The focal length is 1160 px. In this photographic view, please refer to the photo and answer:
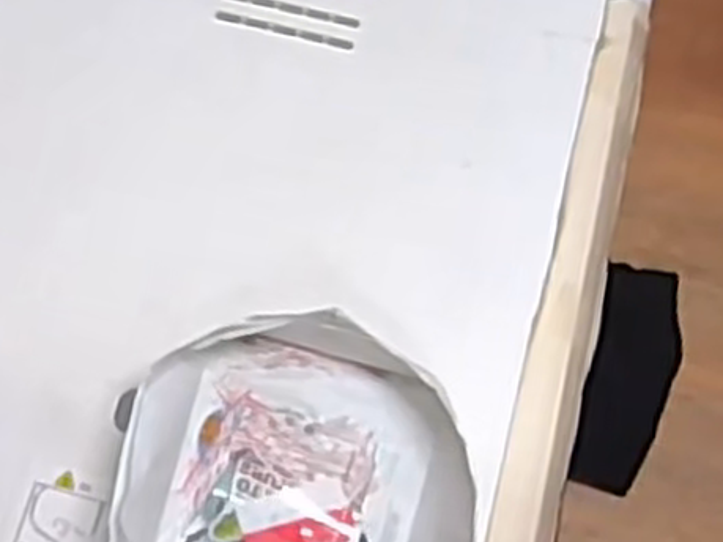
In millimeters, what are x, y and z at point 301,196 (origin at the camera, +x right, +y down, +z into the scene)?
(-33, -41, 641)

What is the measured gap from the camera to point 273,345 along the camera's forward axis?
0.605 meters

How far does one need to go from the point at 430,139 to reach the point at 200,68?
0.458 feet

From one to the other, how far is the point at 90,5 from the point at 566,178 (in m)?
0.294

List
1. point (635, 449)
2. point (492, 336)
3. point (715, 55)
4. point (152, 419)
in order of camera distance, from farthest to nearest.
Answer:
point (715, 55)
point (635, 449)
point (492, 336)
point (152, 419)

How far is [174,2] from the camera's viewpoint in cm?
68.6

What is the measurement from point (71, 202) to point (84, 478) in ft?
0.510

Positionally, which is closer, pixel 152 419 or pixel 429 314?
pixel 152 419

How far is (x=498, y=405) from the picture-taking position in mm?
610

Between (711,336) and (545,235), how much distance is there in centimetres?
22.6

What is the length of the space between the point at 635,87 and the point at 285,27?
0.205 metres

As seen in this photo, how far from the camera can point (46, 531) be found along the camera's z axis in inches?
22.36

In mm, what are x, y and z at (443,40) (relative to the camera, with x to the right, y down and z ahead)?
(47, -134, 682)

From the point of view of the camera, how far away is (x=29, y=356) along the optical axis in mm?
600

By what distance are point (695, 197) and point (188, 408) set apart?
1.474 ft

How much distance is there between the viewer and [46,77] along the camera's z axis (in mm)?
662

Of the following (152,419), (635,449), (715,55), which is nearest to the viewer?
(152,419)

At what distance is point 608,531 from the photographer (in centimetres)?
76.9

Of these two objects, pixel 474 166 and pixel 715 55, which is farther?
pixel 715 55

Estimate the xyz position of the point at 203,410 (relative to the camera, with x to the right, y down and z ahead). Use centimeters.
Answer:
(-8.0, 7.1, 58.6)

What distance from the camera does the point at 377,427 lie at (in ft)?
1.962

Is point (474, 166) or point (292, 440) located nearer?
point (292, 440)

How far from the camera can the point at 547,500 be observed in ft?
1.990
